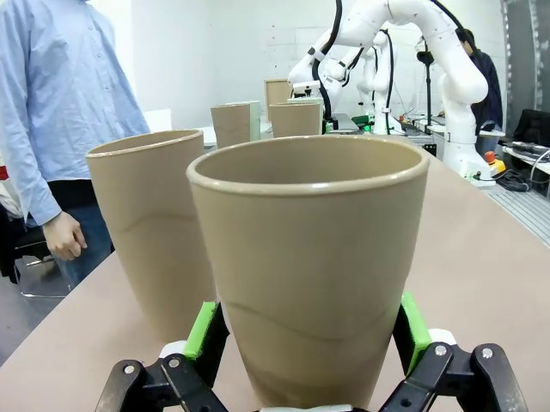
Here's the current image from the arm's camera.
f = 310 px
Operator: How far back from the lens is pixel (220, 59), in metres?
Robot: ~3.371 m.
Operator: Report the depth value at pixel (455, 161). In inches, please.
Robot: ~36.6 in.
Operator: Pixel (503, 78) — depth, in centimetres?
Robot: ~300.7 cm.
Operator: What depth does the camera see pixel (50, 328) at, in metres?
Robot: ~0.246 m.
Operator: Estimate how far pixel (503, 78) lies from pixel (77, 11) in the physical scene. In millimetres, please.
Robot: ~4400 mm.
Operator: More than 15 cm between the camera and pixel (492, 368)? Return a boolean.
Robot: False
